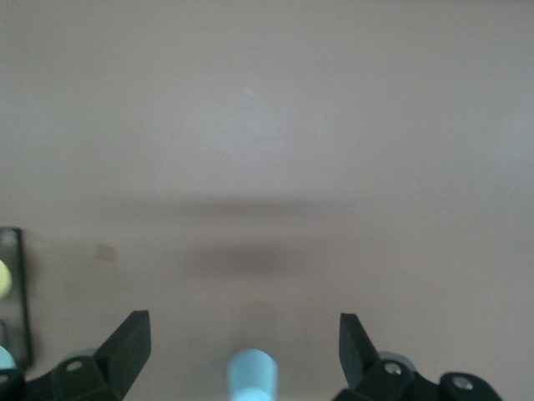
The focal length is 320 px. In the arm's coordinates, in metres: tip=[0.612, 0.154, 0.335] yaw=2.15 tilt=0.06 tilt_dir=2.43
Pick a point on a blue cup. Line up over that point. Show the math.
Blue cup: at (251, 374)
Spot straight below the gripper: (248, 218)
Error right in the image ≈ 0.001 m
Error up in the image ≈ -0.220 m
Image right, in the arm's axes = (cos(yaw), sin(yaw)) = (cos(2.15), sin(2.15)) = (-0.547, 0.837)
Image up, in the arm's axes = (-sin(yaw), cos(yaw)) = (-0.837, -0.547)
Move = error right × image right + error up × image up = 0.001 × (-0.547, 0.837) + (-0.220) × (-0.837, -0.547) = (0.184, 0.121) m
Goal = tip + move = (0.612, 0.154) + (0.184, 0.121) = (0.796, 0.275) m
Distance to move = √(0.184² + 0.121²) = 0.220 m
Lined up to begin with (within 0.02 m)? 0.220 ≥ 0.02, so no
